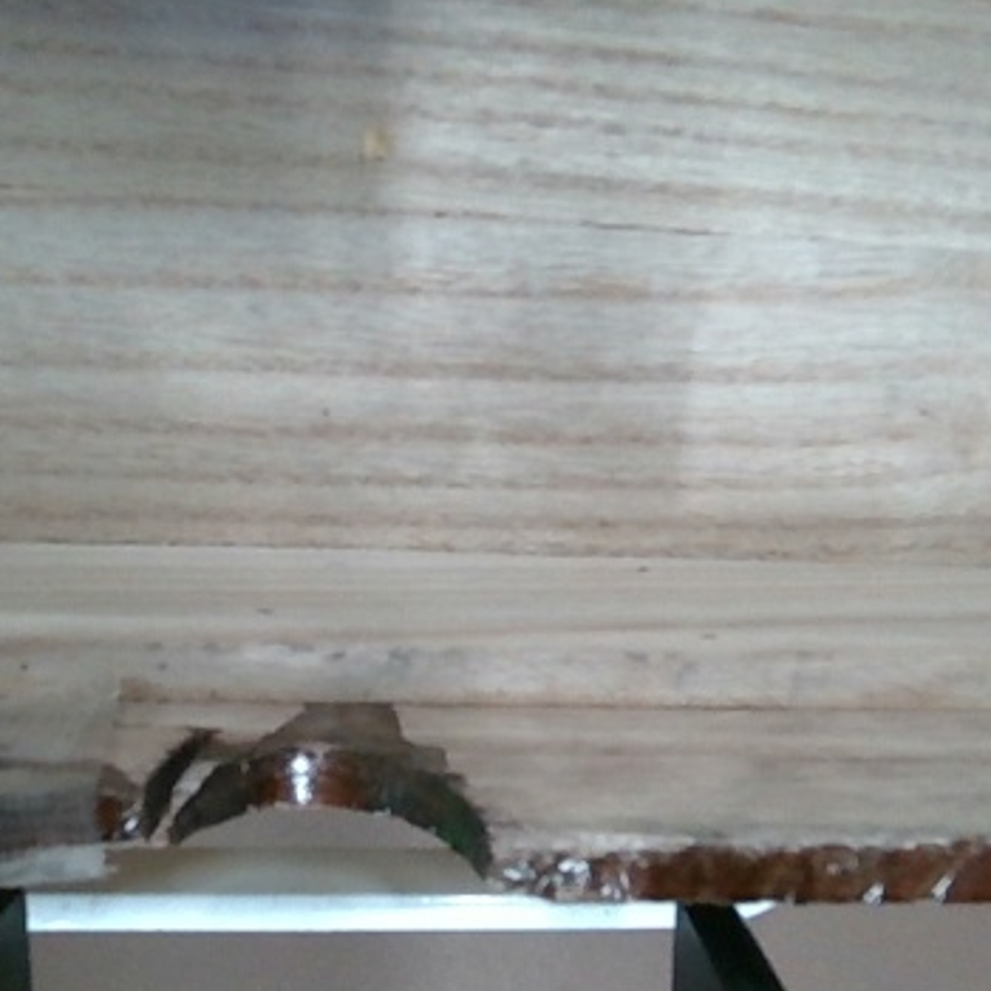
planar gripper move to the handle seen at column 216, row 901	left 19 millimeters, up 10 millimeters
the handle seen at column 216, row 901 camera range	159 millimeters
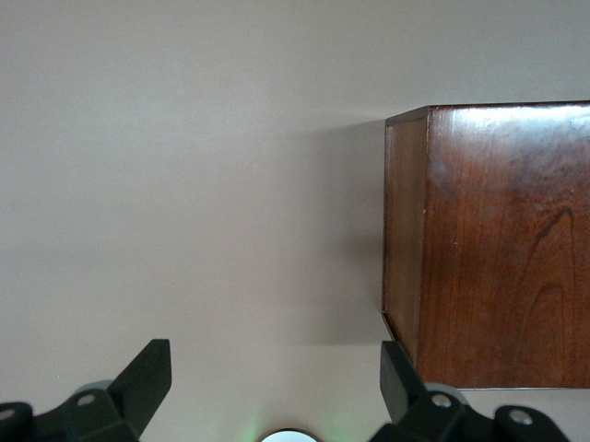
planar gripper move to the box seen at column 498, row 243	right 238 millimeters, up 20 millimeters
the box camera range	403 millimeters
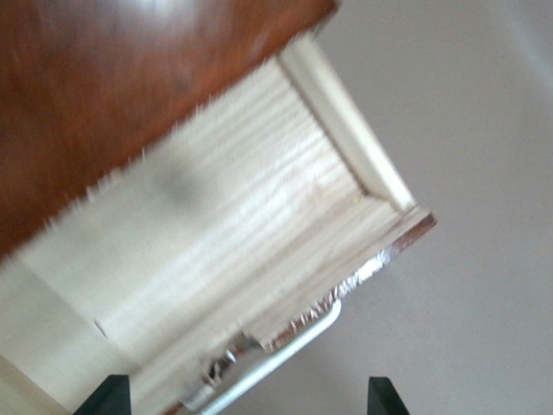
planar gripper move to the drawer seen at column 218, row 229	left 33 millimeters, up 61 millimeters
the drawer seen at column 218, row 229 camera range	315 millimeters
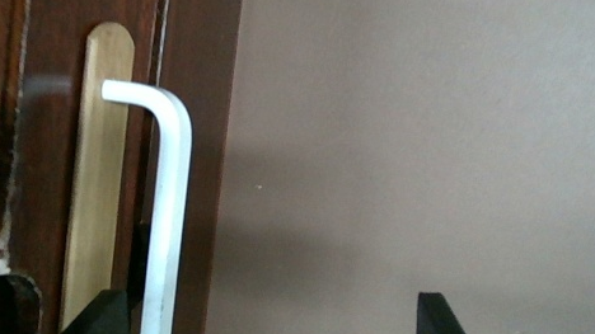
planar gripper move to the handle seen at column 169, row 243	left 37 millimeters, up 22 millimeters
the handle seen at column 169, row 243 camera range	175 millimeters
